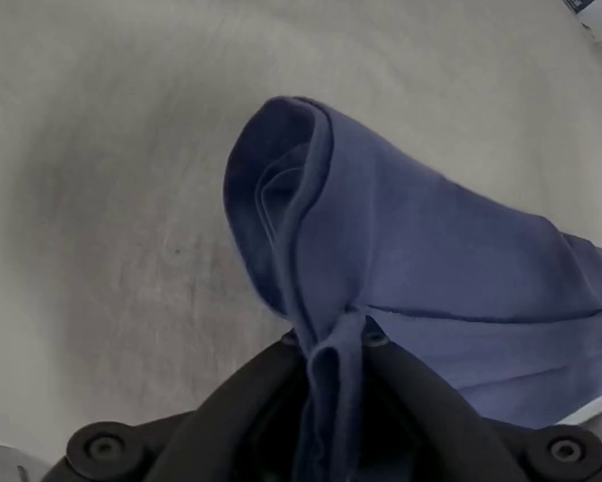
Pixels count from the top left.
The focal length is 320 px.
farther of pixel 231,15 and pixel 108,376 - Pixel 231,15
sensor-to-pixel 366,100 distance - 0.162 m
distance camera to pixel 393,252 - 0.151 m
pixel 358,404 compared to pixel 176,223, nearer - Pixel 358,404
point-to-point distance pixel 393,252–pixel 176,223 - 0.098 m
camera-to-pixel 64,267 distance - 0.101 m
